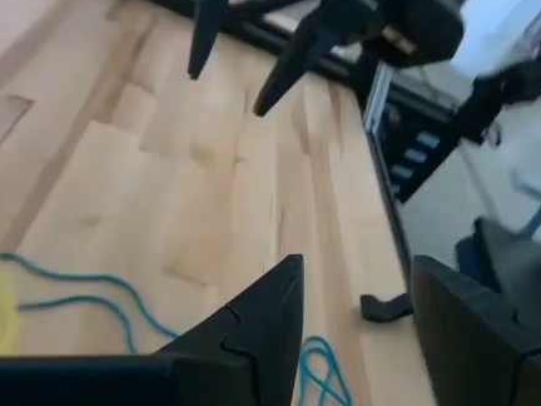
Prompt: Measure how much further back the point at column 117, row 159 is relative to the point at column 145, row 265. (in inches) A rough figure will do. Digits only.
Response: 2

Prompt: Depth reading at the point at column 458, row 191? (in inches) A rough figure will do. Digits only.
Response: 90

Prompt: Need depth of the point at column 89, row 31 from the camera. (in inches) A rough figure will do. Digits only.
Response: 18

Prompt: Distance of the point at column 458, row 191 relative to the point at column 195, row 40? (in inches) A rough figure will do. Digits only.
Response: 94

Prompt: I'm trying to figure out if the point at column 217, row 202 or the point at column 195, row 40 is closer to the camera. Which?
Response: point at column 195, row 40

